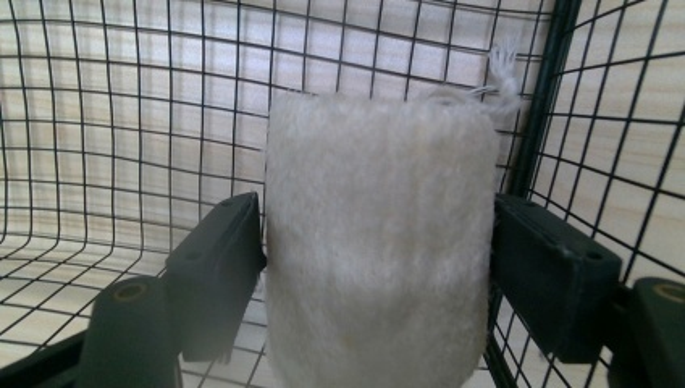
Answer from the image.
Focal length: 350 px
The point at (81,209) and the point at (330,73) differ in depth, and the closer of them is the point at (330,73).
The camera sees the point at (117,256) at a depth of 158 millimeters.
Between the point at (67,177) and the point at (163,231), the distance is 49 millimeters.
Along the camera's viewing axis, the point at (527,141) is 124 millimeters out.
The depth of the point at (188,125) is 140 millimeters.
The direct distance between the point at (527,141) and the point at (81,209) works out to 186 millimeters.
